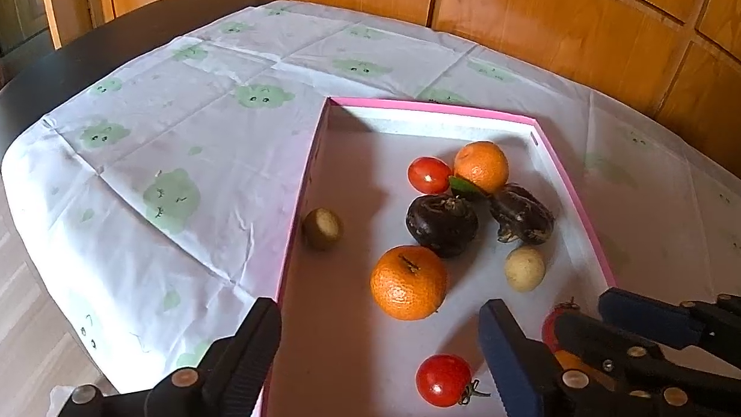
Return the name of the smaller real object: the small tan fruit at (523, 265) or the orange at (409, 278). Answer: small tan fruit
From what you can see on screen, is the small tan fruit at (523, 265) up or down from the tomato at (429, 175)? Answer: down
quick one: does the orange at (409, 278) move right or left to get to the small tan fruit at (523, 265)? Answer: right
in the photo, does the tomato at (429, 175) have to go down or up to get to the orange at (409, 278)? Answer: down
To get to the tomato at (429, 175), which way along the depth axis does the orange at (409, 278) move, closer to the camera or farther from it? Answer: farther
